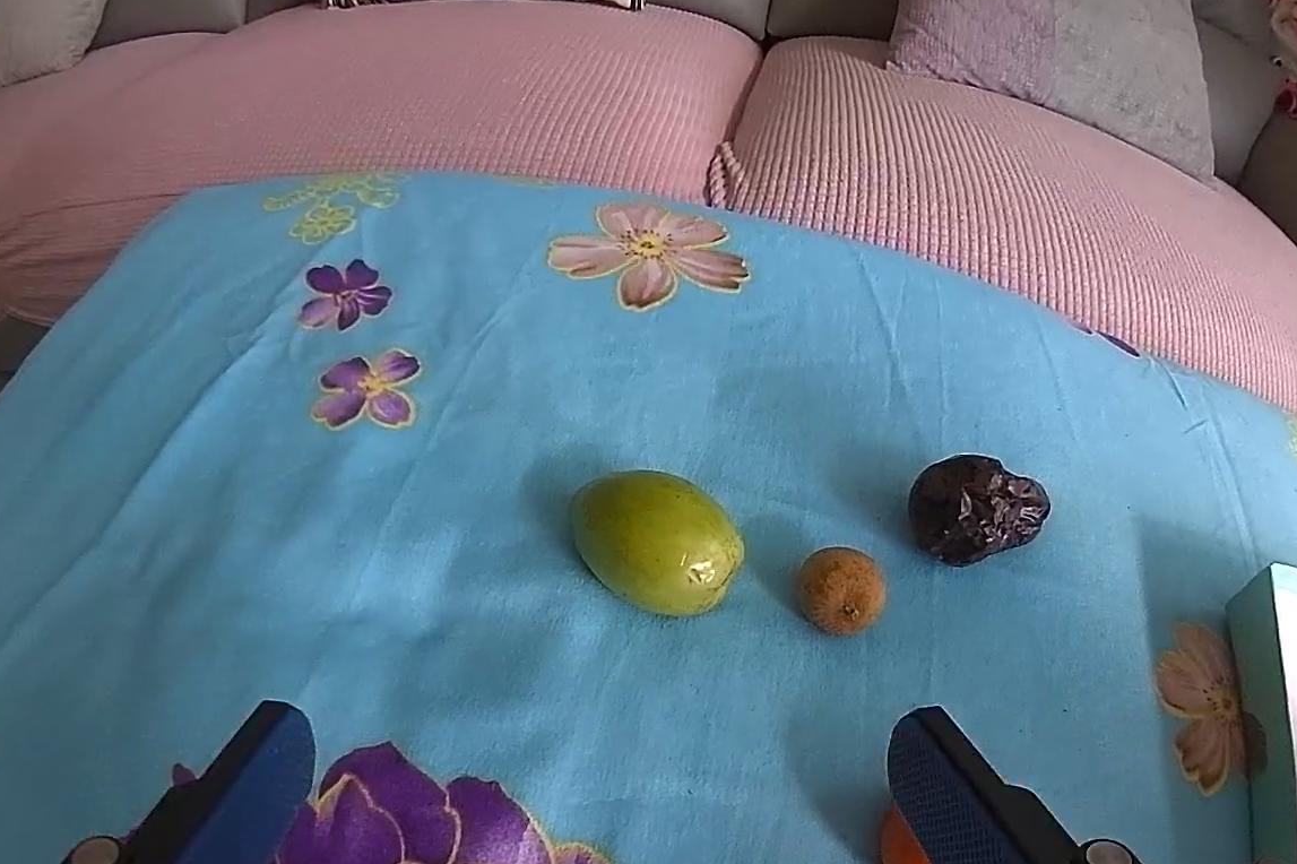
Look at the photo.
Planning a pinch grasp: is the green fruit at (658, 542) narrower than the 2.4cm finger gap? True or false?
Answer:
False.
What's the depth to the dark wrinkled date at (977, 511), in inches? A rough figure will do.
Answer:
7in.
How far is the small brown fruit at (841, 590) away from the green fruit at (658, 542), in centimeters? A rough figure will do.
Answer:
5cm.
